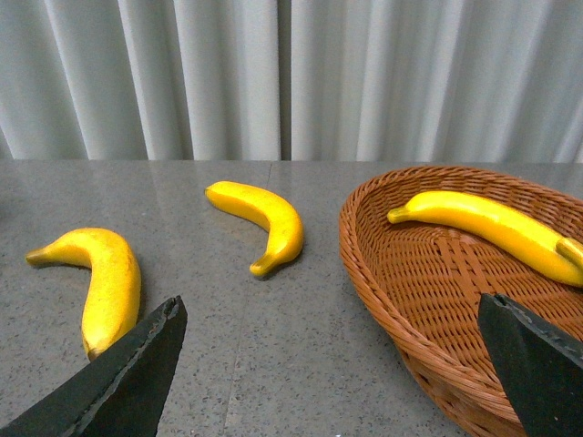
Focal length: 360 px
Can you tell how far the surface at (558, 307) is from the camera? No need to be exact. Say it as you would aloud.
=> thirty-one centimetres
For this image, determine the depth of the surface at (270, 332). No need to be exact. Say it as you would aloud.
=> thirty centimetres
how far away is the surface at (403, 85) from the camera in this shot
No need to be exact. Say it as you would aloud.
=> sixty-two centimetres
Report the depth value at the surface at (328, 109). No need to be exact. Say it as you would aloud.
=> sixty-four centimetres
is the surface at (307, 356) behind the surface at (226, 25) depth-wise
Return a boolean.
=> false
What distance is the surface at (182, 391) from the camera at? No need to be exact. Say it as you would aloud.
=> twenty-five centimetres
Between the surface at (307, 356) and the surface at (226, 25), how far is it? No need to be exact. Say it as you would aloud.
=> fifty-two centimetres
